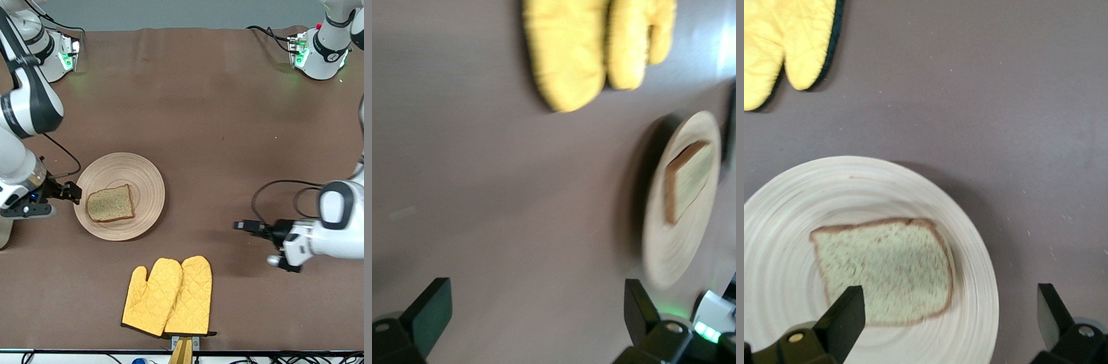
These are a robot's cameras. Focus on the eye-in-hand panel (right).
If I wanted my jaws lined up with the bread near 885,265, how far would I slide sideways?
7.5 centimeters left
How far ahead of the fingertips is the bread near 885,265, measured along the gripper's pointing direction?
~13.6 centimeters
